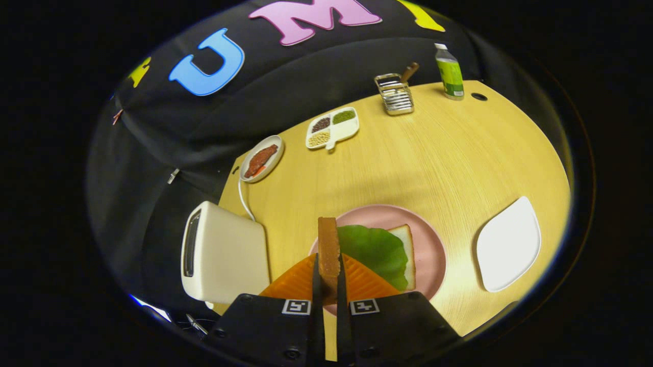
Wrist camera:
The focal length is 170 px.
[INFO] measured depth of the point at <277, 111>: 53.6cm
[INFO] measured depth of the round pink plate at <433, 255>: 17.6cm
[INFO] depth of the pale wood-grain table at <408, 153>: 28.9cm
[INFO] depth at the point at <243, 265>: 23.2cm
